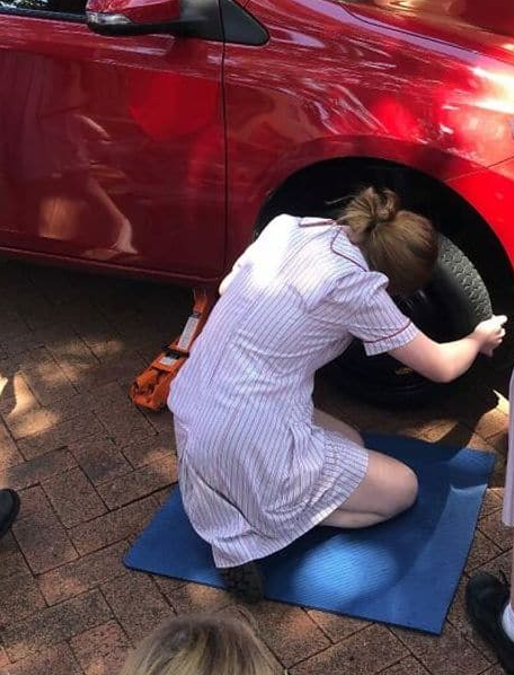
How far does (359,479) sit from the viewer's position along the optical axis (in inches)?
106

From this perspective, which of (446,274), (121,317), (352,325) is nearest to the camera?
(352,325)

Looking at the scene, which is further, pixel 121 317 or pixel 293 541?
pixel 121 317

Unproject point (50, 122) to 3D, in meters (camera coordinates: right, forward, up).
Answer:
(-0.67, 3.31, 0.70)

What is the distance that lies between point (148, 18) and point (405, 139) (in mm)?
837

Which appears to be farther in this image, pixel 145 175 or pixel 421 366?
pixel 145 175

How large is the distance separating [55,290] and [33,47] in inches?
48.8

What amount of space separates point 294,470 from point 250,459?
0.12 metres

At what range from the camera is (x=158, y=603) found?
2688 millimetres

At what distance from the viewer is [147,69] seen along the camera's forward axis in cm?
308

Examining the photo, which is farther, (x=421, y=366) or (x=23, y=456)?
(x=23, y=456)

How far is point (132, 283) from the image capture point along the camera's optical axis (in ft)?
13.9

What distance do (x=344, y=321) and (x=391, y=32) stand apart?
909mm

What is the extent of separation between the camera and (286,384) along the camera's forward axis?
8.33 feet

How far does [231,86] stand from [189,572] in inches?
54.4

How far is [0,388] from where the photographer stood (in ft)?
12.0

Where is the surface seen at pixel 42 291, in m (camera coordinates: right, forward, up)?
(-0.89, 4.27, 0.19)

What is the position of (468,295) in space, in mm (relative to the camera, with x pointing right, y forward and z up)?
(603, 2876, 121)

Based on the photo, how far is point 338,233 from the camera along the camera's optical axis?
244 cm

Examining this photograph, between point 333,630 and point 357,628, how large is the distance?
61 mm

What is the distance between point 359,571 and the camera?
268cm

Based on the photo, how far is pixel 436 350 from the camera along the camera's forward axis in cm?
247

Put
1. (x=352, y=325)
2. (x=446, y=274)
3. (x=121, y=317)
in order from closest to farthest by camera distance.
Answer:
(x=352, y=325)
(x=446, y=274)
(x=121, y=317)
